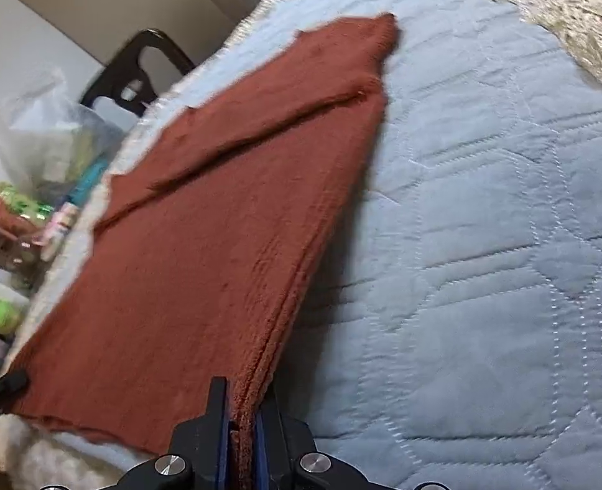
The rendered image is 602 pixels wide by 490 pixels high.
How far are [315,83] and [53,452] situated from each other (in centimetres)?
33.2

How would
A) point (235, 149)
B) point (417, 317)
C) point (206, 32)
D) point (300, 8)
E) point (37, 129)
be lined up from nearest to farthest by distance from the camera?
point (417, 317), point (235, 149), point (300, 8), point (37, 129), point (206, 32)

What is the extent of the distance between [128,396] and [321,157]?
0.535 ft

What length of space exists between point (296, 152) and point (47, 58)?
4.649ft

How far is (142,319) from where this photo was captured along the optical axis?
0.213 meters

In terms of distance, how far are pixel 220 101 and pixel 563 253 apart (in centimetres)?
35.1

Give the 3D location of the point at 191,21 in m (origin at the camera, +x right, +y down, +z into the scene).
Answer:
(-0.335, -0.780, 1.118)

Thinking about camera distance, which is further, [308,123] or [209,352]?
[308,123]

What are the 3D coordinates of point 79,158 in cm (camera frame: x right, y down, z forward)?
(-60.1, -26.0, 91.9)

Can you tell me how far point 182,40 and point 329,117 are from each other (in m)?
1.232

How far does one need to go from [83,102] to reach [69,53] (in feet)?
1.439

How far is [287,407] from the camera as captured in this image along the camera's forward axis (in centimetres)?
12.8

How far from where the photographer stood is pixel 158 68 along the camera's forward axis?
97.2 cm

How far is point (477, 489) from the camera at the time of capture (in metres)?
0.077

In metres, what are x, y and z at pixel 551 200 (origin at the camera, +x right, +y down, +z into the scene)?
(0.090, -0.018, 0.115)

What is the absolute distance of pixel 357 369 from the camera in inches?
4.83

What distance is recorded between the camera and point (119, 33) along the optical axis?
3.813ft

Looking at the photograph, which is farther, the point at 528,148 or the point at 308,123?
the point at 308,123

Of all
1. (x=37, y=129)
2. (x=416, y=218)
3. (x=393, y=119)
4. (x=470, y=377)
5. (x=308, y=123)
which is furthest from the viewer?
(x=37, y=129)

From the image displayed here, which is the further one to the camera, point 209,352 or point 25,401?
point 25,401

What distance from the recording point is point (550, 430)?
0.248 ft

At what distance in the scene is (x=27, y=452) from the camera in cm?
23.9

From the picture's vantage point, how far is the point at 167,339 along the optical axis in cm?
18.8
